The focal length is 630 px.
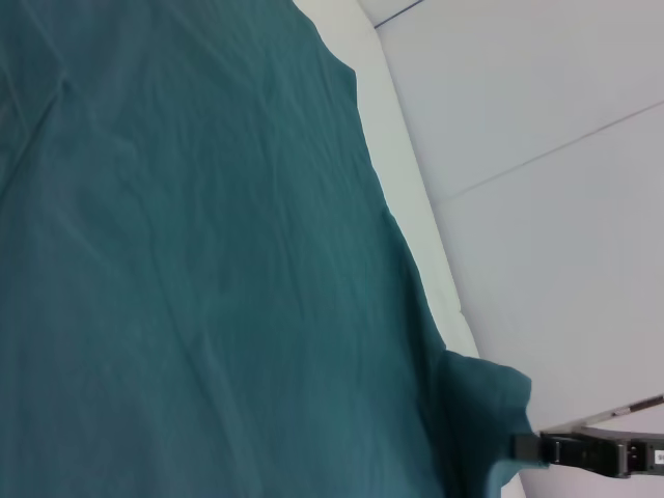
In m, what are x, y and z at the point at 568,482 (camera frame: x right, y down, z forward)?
(0.301, 0.286, 0.792)

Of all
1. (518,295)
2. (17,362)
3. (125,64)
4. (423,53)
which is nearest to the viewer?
(17,362)

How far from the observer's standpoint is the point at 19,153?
0.823ft

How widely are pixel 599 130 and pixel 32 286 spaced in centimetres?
85.9

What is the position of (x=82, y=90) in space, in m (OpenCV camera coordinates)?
(-0.119, -0.080, 0.313)

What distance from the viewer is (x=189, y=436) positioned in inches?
11.17

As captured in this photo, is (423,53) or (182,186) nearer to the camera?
(182,186)

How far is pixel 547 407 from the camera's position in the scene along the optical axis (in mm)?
832

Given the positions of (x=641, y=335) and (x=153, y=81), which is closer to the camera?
(x=153, y=81)

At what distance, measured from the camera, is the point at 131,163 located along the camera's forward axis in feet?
1.065

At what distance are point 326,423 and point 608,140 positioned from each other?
686 millimetres

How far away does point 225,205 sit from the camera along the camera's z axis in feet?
1.310

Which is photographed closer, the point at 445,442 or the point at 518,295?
the point at 445,442

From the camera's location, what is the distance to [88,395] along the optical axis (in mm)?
242

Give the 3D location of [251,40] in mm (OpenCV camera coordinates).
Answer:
(-65, -187, 560)

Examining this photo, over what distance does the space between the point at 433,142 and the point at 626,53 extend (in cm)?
30.4

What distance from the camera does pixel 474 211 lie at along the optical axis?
0.971 meters

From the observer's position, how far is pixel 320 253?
0.509 m

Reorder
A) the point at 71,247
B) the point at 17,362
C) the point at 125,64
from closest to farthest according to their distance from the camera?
the point at 17,362 → the point at 71,247 → the point at 125,64

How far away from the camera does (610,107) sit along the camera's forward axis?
2.982 feet

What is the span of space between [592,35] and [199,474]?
91.7 centimetres

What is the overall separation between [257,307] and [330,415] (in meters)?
0.091

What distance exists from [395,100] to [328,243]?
0.611 m
